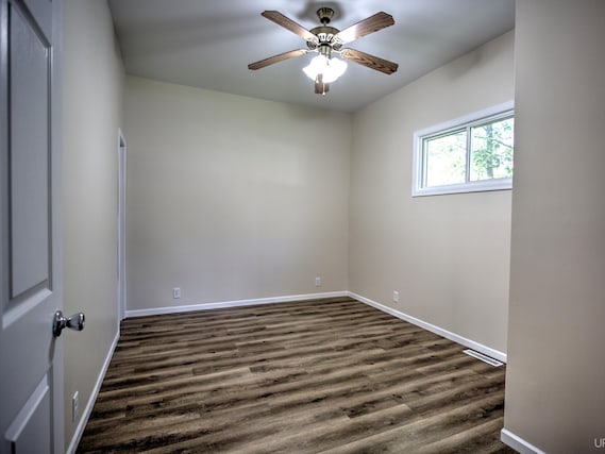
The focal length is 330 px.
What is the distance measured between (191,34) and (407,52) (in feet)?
6.63

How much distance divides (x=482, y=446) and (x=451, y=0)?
9.61ft

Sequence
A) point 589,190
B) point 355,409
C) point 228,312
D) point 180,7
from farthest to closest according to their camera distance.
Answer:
point 228,312 > point 180,7 > point 355,409 > point 589,190

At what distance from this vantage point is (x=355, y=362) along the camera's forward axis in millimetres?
2753

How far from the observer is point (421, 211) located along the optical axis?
3.68m

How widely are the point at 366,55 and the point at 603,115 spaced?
5.66 feet

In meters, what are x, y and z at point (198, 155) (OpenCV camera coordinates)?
(-1.33, -0.91, 4.23)

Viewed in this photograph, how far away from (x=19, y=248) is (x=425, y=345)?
322cm

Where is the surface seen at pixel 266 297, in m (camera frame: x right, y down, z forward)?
(-0.50, 0.99, 4.63)

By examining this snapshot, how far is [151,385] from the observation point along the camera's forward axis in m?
2.38

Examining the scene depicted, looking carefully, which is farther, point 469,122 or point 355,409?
point 469,122

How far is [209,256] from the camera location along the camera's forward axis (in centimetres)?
432

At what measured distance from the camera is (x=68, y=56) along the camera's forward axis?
159cm

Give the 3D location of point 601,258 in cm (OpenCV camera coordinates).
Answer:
(127, 14, 133)

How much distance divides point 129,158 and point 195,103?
1.05m

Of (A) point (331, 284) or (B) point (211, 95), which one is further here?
(A) point (331, 284)

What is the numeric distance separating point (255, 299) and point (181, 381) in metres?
2.13

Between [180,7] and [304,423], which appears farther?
[180,7]

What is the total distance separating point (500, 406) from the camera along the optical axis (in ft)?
6.80

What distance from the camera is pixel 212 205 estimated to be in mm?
4311

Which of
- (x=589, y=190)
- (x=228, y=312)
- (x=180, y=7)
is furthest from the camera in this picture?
(x=228, y=312)

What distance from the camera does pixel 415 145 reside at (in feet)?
12.4

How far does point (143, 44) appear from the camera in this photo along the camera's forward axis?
10.3ft
